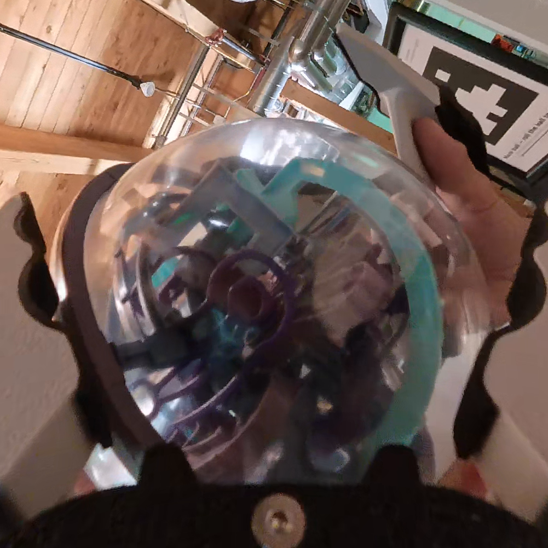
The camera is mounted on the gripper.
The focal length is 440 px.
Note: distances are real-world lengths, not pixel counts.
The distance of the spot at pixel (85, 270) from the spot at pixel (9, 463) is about 6.7 cm.
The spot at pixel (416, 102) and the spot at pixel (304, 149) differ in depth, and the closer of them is the spot at pixel (304, 149).
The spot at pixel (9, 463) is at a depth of 6.3 cm.
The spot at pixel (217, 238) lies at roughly 13.2 cm from the camera.
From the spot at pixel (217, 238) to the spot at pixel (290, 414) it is 5.3 cm.
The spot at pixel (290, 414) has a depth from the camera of 11.9 cm.
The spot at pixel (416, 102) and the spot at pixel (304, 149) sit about 8.0 cm from each other.
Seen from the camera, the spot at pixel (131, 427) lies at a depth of 10.7 cm.
